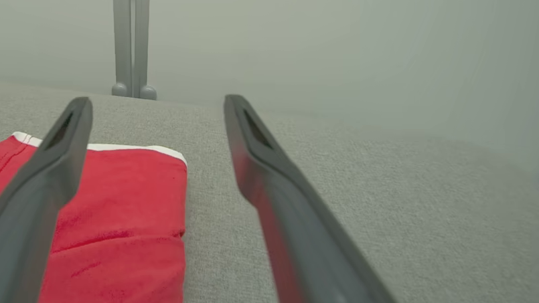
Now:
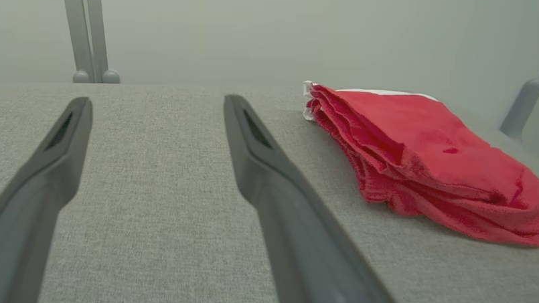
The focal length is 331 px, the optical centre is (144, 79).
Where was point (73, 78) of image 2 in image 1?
[112, 90]
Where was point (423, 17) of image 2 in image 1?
[471, 63]
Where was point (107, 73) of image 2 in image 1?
[145, 88]
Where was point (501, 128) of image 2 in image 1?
out of view
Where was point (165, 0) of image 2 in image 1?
[211, 23]
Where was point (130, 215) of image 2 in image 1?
[191, 233]
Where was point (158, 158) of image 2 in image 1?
[214, 180]
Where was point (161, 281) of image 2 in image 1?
[225, 300]
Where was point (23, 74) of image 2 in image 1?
[64, 81]
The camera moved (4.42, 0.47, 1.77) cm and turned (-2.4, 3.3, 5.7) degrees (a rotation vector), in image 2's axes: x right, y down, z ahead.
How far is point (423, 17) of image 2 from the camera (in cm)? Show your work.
Match in image 1: (471, 63)
Lens distortion: too large to triangulate
Depth by eye ≈ 64.9 cm
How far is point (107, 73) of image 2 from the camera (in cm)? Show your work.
Match in image 1: (145, 88)
Lens distortion: small
Corrected for the turn = (145, 88) rotated by (2.4, -3.3, -5.7) degrees = (126, 75)
Parallax in x = 126 - 107 = 19 px
Pixels from centre = 126 - 144 = -18 px
Depth = (focal length · move right - pixels from centre · move ahead) / parallax = (331 · 4.42 - (-18) · 1.77) / 19 = (1463.02 - (-31.86)) / 19 = 1494.88 / 19 = 78.7 cm
